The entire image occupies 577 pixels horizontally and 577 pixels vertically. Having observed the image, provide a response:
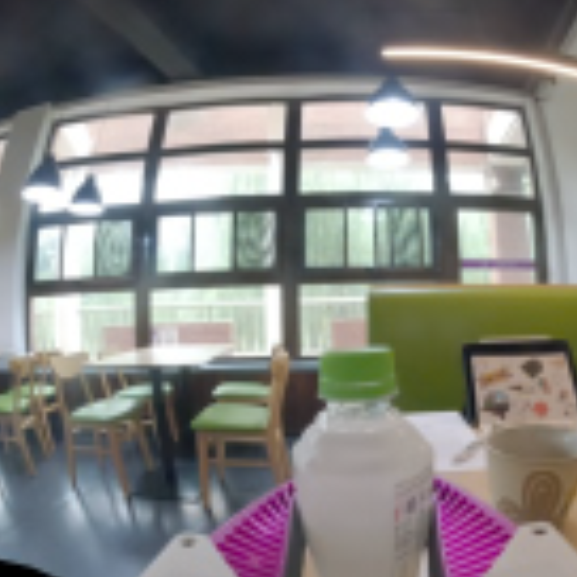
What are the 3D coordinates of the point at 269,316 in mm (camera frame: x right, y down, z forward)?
(-170, 232, 3226)

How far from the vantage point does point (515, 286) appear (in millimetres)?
1144

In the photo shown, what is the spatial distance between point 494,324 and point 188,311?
8.725ft

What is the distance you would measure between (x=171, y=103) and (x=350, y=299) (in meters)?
2.596

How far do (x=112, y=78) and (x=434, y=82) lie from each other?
3.131 m

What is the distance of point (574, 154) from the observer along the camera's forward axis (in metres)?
2.140

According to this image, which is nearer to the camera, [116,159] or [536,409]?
[536,409]

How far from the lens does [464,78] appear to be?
9.274 ft

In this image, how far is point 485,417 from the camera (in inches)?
22.40

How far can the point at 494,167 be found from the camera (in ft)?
9.796

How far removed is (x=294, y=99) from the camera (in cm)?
328.5

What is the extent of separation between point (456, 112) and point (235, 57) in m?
2.157

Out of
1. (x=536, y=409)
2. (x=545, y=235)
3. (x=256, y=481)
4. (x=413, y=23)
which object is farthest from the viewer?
(x=545, y=235)

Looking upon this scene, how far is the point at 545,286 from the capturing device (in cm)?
111.4

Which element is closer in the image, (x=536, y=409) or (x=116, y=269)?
(x=536, y=409)

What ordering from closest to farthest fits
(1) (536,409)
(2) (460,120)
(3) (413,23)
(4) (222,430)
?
1. (1) (536,409)
2. (4) (222,430)
3. (3) (413,23)
4. (2) (460,120)

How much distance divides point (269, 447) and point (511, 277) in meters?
2.559

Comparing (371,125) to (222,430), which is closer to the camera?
(222,430)

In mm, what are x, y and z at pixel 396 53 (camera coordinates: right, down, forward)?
(307, -803, 1017)

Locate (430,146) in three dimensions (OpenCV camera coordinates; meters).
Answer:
(1.234, -1.352, 3.074)

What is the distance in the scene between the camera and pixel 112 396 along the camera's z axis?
7.744 ft

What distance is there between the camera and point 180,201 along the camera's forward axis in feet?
10.673

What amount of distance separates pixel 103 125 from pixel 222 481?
347.2cm
